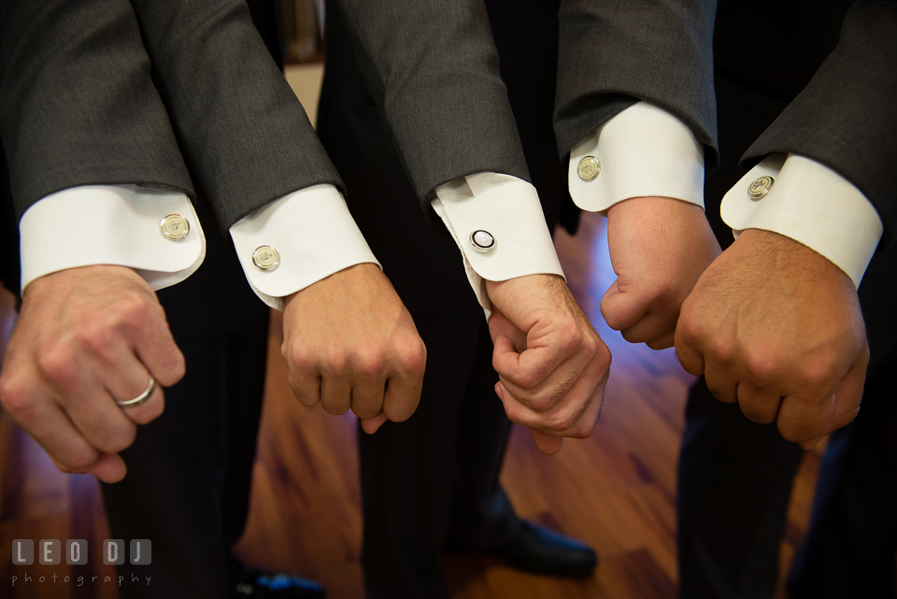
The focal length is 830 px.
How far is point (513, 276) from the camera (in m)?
0.546
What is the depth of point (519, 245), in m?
0.554
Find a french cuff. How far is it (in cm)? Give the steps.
Location: (112, 234)
Opposite edges: (19, 232), (202, 234)
Span in the image = √((202 − 19)² + (234 − 232)²) = 183 px
True span ≈ 11.3 cm
Depth = focal length × true span / span in the image = 830 × 11.3 / 183 = 51.3 cm
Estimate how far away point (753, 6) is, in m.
0.658
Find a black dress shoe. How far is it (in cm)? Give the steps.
Location: (542, 551)
Opposite edges: (450, 546), (596, 561)
Span in the image = √((596 − 450)² + (561 − 546)²) = 147 px
True span ≈ 17.6 cm
Depth = focal length × true span / span in the image = 830 × 17.6 / 147 = 99.4 cm
